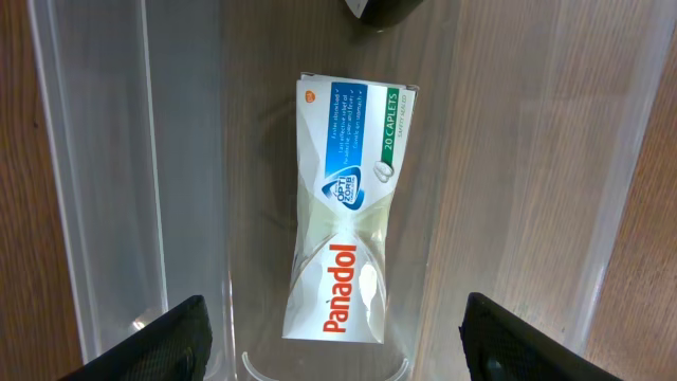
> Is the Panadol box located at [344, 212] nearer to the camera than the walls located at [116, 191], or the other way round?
the Panadol box
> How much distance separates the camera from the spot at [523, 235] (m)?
0.193 meters
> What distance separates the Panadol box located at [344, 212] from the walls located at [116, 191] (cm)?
12.7 centimeters
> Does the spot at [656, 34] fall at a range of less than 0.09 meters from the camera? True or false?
false
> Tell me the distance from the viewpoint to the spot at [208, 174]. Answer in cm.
18.0 centimeters
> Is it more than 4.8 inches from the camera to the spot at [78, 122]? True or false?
true
